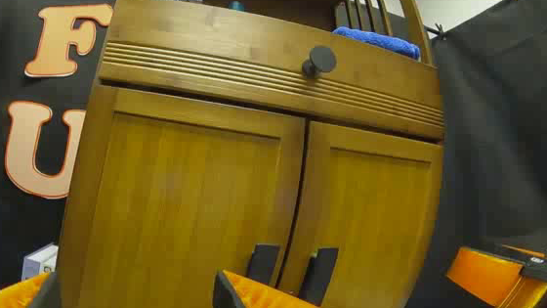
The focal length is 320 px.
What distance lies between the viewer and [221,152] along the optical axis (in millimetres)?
334

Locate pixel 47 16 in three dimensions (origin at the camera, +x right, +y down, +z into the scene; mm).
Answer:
(-637, -477, 662)

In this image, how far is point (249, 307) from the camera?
0.397ft

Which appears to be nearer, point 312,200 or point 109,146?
point 109,146

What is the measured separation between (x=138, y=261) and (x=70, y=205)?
100 mm

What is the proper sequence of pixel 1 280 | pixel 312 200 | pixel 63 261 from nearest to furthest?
pixel 63 261, pixel 312 200, pixel 1 280

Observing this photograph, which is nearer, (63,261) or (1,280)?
(63,261)

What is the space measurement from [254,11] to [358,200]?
0.648 metres

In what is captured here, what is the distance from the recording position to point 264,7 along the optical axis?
0.788m

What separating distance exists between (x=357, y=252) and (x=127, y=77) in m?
0.375

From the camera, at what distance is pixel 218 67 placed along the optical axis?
1.109 ft

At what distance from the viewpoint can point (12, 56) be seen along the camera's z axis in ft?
2.058

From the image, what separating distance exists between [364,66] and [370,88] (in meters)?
0.036

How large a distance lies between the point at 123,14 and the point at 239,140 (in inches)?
8.68

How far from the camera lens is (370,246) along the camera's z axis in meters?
0.400

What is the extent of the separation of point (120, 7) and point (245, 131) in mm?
229

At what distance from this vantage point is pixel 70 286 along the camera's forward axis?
26.2 centimetres

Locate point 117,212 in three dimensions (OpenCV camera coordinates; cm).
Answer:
(-15.5, 7.3, 28.9)

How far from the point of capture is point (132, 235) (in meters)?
0.293

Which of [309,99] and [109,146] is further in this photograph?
[309,99]

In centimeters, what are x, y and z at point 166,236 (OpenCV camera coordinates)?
(-10.6, 10.0, 30.7)

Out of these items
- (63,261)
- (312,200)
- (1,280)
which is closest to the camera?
(63,261)

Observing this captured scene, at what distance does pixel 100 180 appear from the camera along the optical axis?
0.928ft
